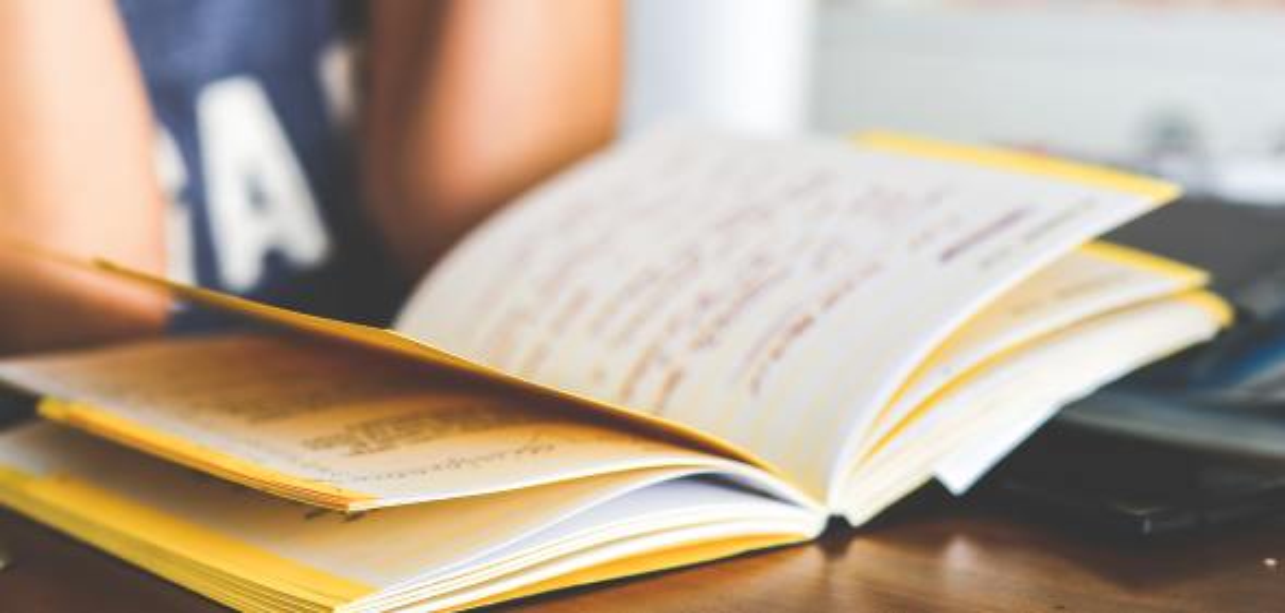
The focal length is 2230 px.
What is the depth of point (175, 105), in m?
0.660
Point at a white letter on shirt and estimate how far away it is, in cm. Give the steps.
Position in the image: (254, 186)
Endpoints: (225, 79), (258, 282)
Apparent span = √((258 − 225)² + (282 − 79)²) = 206 px
True span ≈ 6.3 cm
Depth = focal length × true span / apparent span = 2230 × 6.3 / 206 = 68.2 cm
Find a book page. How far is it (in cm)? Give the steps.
Position in the image: (758, 278)
Endpoints: (398, 323), (1170, 193)
Apparent span = √((1170 − 398)² + (323 − 193)²) = 783 px
True span ≈ 19.0 cm
Depth = focal length × true span / apparent span = 2230 × 19.0 / 783 = 54.1 cm
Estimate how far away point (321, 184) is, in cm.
70.3
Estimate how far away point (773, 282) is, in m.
0.533
